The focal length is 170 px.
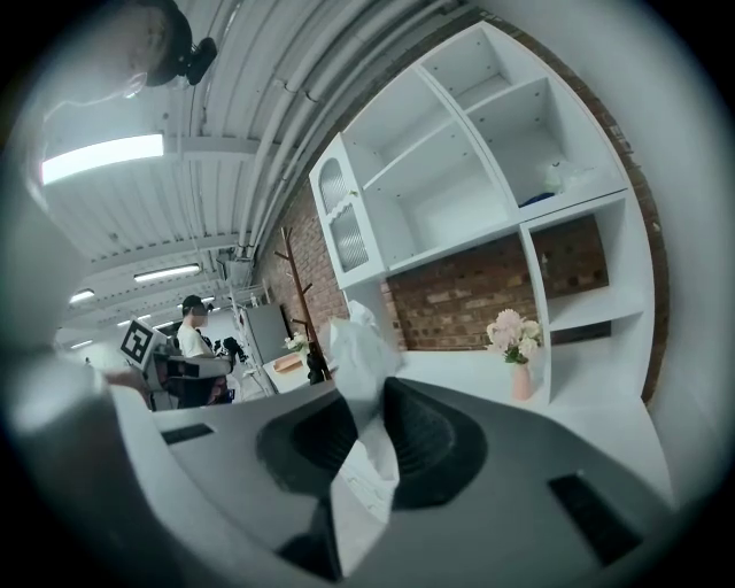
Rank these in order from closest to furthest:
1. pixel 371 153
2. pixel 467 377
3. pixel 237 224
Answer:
1. pixel 467 377
2. pixel 371 153
3. pixel 237 224

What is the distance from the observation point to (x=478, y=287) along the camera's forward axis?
672 millimetres

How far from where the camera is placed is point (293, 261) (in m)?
0.95

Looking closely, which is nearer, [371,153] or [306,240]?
[371,153]

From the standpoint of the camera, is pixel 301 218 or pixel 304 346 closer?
pixel 304 346

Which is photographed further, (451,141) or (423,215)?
(423,215)

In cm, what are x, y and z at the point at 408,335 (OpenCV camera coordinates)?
(21.5, 25.4, 99.4)

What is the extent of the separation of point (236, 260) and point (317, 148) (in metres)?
2.85

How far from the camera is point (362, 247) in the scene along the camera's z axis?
2.122ft

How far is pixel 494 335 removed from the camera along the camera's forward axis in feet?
1.27

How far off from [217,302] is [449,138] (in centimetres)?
570.6

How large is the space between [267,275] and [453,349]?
3229 millimetres

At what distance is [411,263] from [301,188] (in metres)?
1.57

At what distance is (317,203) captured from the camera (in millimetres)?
793

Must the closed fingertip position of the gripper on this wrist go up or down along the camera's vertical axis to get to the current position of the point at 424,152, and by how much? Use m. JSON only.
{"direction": "up", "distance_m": 0.494}

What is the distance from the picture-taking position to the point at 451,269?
73.6 cm

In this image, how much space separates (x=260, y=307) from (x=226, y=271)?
7.034 ft

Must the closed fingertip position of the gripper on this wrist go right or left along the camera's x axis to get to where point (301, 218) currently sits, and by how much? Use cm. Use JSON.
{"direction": "left", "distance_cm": 69.7}

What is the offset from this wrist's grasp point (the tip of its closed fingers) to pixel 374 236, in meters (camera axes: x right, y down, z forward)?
(0.018, -0.250, 0.477)

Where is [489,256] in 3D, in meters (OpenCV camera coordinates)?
(0.475, -0.146, 0.613)

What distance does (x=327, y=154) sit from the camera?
0.66 metres

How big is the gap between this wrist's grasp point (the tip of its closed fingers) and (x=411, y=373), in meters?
0.82

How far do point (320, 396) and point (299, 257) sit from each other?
1909mm

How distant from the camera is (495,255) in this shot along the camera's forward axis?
59.7 cm

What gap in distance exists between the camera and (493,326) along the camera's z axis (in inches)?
16.47

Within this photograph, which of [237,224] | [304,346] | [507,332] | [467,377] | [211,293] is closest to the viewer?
[507,332]

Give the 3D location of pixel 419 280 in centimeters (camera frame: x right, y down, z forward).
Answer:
(24.5, -6.1, 86.5)
